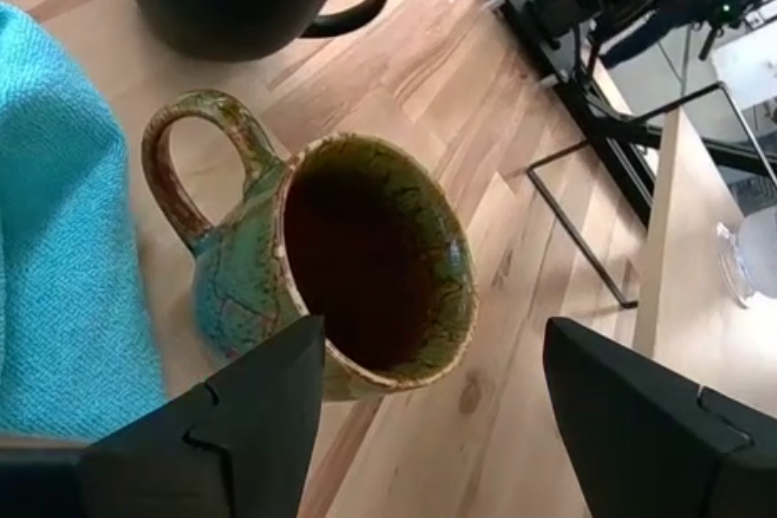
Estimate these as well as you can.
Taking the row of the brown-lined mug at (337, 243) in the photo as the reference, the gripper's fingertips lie below it.
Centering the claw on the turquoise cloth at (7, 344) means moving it 15.5 cm left and 4.6 cm down.
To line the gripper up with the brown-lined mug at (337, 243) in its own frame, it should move 4.0 cm left and 3.4 cm down.
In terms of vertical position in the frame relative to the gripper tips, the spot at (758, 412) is further down.
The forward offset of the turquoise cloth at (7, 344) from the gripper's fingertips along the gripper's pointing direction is 7.8 cm.
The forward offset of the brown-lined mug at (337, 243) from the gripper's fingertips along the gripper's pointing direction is 15.7 cm.
